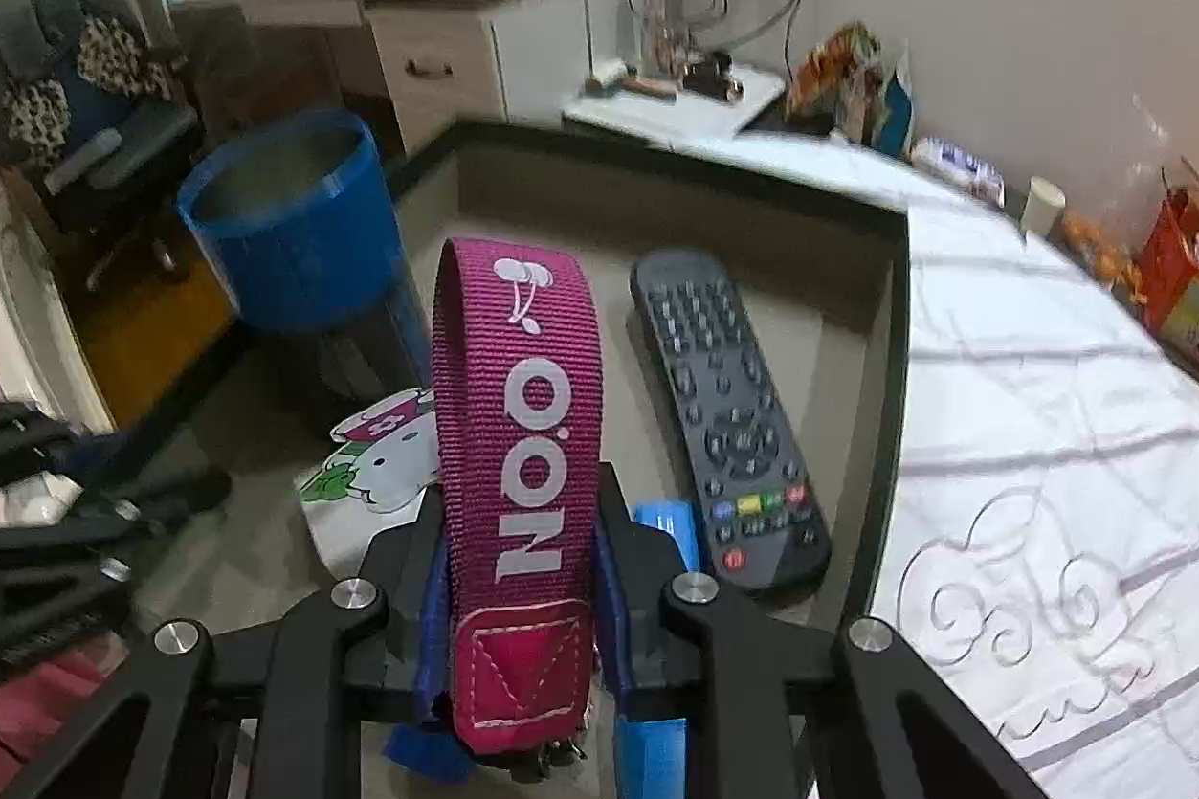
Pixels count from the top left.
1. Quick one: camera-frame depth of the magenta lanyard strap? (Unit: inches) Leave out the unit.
3.7
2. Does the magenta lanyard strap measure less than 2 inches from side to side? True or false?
True.
